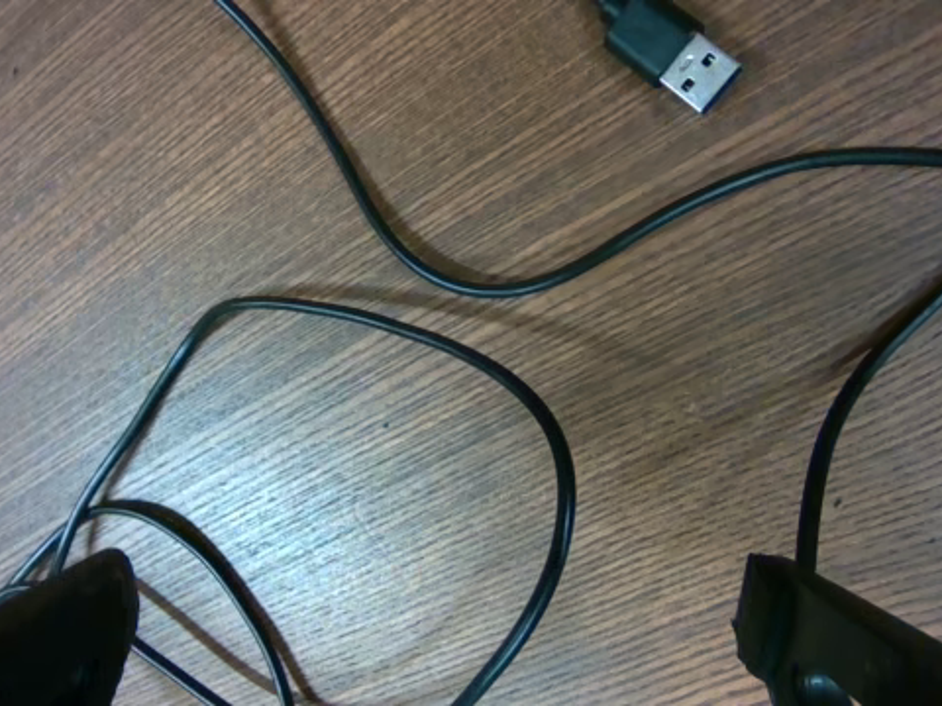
[request] Gripper pointing at the USB plug seen at (685, 63) with under 0.04 m of offset from its axis? (yes/no)
[reply] No.
[request] What's the along-axis gap between the gripper tips and the USB plug seen at (685, 63)? Answer in a sentence.
[reply] To be level with the USB plug seen at (685, 63), the gripper must still advance 0.084 m.
